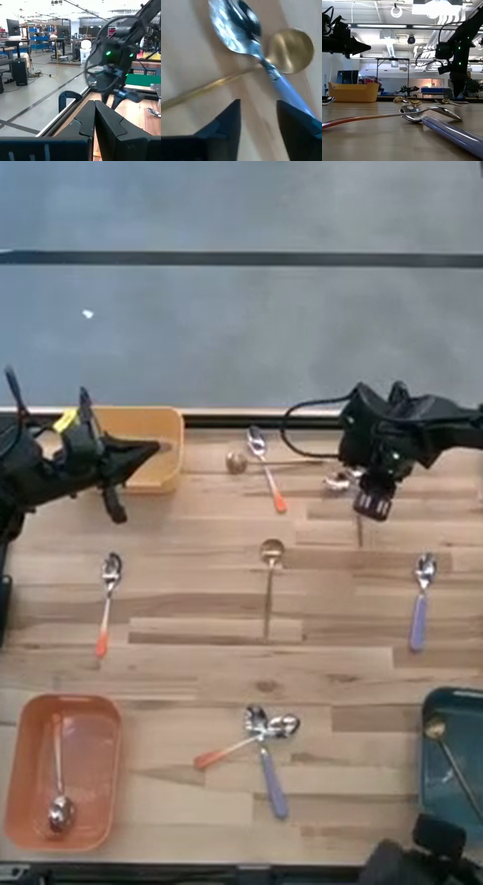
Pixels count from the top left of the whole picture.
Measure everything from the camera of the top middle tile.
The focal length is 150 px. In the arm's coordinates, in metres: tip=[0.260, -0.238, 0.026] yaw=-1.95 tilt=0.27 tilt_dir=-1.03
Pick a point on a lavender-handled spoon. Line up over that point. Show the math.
Lavender-handled spoon: at (236, 22)
Spot straight below the gripper: (253, 94)
Offset right in the image ≈ -0.017 m
Offset up in the image ≈ 0.067 m
Image right, in the arm's axes = (cos(yaw), sin(yaw)) = (cos(-1.95), sin(-1.95)) = (-0.370, -0.929)
Image up, in the arm's axes = (-sin(yaw), cos(yaw)) = (0.929, -0.370)
Move = offset right * image right + offset up * image up = -0.017 * (-0.370, -0.929) + 0.067 * (0.929, -0.370) = (0.069, -0.009) m
New position = tip + move = (0.260, -0.238) + (0.069, -0.009) = (0.329, -0.247) m
Distance to move = sqrt(0.069^2 + (-0.009)^2) = 0.070 m
Already lined up (within 0.02 m)? 0.070 >= 0.02, so no
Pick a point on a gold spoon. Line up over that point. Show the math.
Gold spoon: at (290, 49)
Spot straight below the gripper: (253, 94)
Offset right in the image ≈ 0.033 m
Offset up in the image ≈ 0.043 m
Image right, in the arm's axes = (cos(yaw), sin(yaw)) = (cos(-1.95), sin(-1.95)) = (-0.370, -0.929)
Image up, in the arm's axes = (-sin(yaw), cos(yaw)) = (0.929, -0.370)
Move = offset right * image right + offset up * image up = 0.033 * (-0.370, -0.929) + 0.043 * (0.929, -0.370) = (0.028, -0.047) m
New position = tip + move = (0.260, -0.238) + (0.028, -0.047) = (0.288, -0.285) m
Distance to move = sqrt(0.028^2 + (-0.047)^2) = 0.055 m
Already lined up (within 0.02 m)? 0.055 >= 0.02, so no
